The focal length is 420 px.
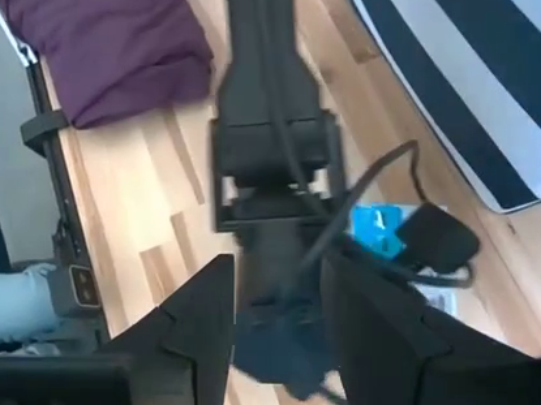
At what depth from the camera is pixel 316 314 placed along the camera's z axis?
0.749ft

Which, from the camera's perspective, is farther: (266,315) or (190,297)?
(266,315)

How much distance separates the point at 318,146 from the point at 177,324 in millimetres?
202

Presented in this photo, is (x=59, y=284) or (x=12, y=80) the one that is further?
(x=12, y=80)

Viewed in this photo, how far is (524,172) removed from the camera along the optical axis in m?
0.351

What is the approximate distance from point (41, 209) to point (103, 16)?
110.4 centimetres

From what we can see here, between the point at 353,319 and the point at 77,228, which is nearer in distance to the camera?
the point at 353,319

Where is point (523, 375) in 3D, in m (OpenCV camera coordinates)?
(0.024, 0.017, 0.043)

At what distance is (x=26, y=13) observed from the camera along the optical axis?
1.521 ft

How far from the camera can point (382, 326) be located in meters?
0.072

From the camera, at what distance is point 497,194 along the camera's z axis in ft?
1.355

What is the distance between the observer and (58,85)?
46.5cm

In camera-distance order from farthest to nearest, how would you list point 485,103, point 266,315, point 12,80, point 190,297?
point 12,80 > point 485,103 > point 266,315 > point 190,297

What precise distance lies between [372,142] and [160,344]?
44.3 centimetres

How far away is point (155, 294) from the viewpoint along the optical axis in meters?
0.443

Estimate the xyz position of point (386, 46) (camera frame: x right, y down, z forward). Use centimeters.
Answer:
(12.9, -17.6, 48.4)

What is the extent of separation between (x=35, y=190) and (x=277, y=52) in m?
1.388

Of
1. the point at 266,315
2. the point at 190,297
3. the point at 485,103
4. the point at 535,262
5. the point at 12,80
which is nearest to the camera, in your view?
the point at 190,297

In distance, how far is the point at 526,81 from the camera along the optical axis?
29.0 centimetres

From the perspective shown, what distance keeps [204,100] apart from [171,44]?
0.074 metres

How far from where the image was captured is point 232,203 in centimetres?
27.3

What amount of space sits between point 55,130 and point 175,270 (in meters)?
0.231

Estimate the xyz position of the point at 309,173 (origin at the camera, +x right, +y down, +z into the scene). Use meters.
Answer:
(0.024, -0.018, 0.267)
